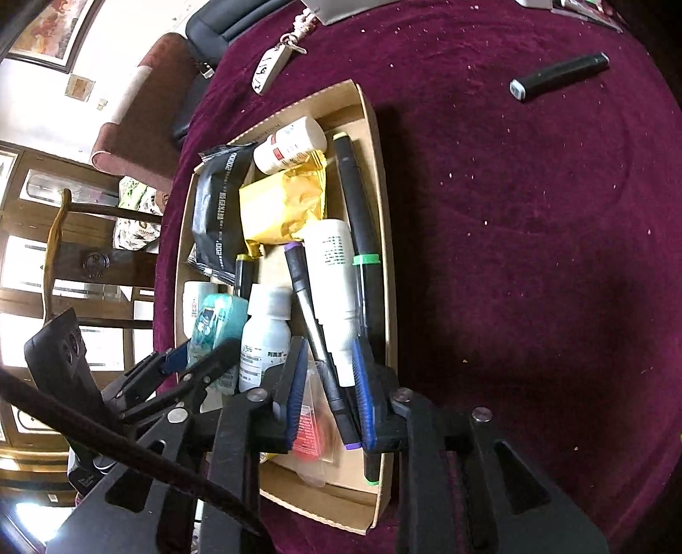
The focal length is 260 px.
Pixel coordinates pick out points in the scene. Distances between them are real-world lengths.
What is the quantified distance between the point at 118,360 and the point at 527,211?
134.11 inches

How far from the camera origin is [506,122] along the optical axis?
4.79 inches

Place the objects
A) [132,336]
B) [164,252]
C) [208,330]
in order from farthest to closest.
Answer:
[132,336]
[164,252]
[208,330]

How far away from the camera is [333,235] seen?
148mm

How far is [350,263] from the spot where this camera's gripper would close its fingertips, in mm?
50

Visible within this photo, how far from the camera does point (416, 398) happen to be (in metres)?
0.078

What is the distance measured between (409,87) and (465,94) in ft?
0.156

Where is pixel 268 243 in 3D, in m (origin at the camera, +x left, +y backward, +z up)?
(0.046, -0.190, 0.028)

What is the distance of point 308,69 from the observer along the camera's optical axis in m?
0.225

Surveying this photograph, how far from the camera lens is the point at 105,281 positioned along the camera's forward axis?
1.992 ft

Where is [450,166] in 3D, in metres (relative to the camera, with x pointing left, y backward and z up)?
(-0.077, -0.144, 0.073)

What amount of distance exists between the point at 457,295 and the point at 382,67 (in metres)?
0.207

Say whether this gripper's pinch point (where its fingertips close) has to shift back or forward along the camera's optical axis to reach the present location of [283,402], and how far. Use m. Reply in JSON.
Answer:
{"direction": "back", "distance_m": 0.051}

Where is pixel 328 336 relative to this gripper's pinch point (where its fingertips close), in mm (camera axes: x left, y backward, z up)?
(2, -19, 5)

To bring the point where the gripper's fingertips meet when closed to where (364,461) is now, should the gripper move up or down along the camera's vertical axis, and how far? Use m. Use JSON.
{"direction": "down", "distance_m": 0.077}

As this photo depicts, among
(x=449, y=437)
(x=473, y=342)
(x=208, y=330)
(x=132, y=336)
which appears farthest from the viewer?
(x=132, y=336)

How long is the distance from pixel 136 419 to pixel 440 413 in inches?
6.78

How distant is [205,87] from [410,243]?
1.391 metres

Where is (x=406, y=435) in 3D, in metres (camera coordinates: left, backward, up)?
(-0.023, -0.067, -0.047)

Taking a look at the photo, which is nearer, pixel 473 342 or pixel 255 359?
pixel 473 342

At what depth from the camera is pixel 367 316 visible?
137mm

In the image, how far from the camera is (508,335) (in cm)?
11.8

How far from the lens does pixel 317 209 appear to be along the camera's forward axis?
171 millimetres

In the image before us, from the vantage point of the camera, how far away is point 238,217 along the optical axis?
21.3 centimetres

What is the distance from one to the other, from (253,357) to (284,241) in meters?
0.084

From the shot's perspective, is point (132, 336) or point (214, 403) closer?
point (214, 403)

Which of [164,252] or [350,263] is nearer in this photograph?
[350,263]
